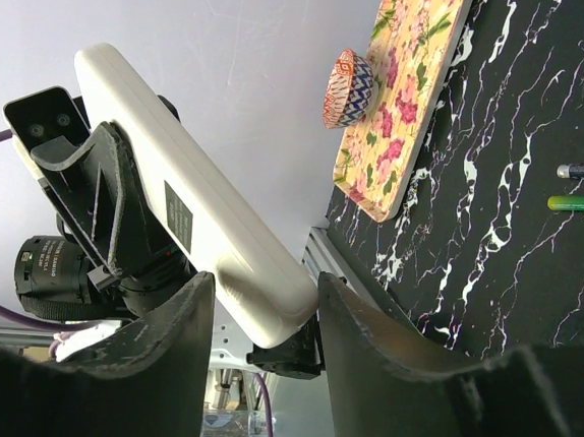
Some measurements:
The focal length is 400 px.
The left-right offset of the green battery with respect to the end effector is 20.6 cm right.
